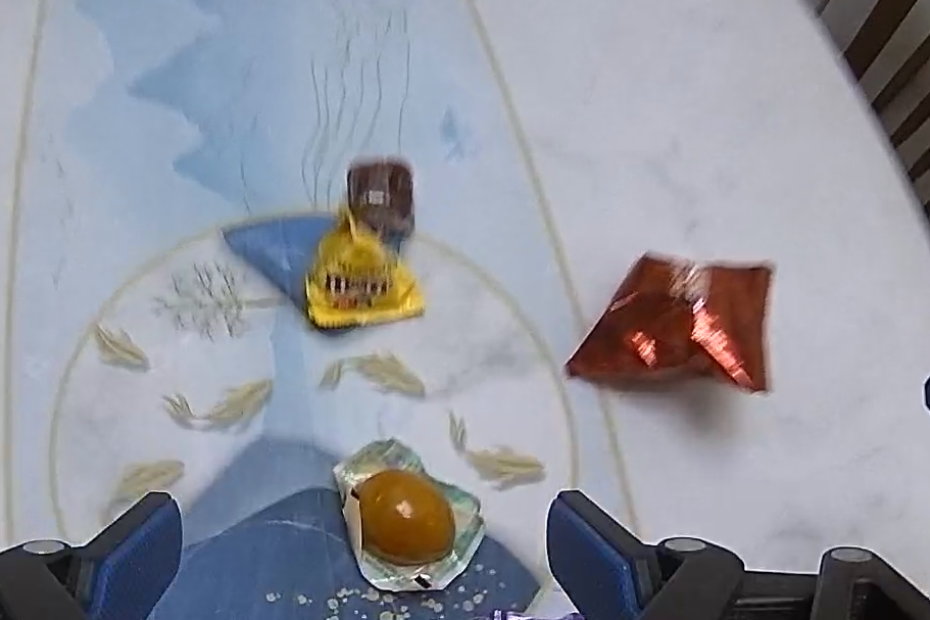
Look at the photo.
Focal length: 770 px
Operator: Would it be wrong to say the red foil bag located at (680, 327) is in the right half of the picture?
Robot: no
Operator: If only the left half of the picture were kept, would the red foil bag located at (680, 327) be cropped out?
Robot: yes
